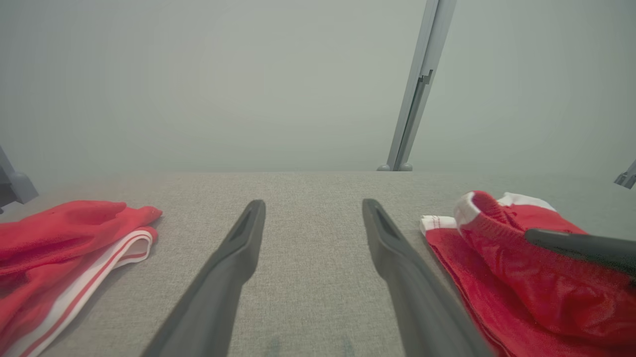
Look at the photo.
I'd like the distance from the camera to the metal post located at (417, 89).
0.631 m
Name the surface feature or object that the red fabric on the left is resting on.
A grey, speckled flat surface
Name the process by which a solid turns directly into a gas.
Sublimation
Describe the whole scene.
Two dark gripper fingers reach over a grey, speckled surface with red and white fabric lying on the left and right. Another dark, finger-like part touches the fabric on the right. Behind the surface is a plain, pale grey-green background with a slanted metal post.
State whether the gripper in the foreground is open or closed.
The gripper is open, with a gap between its two fingers.
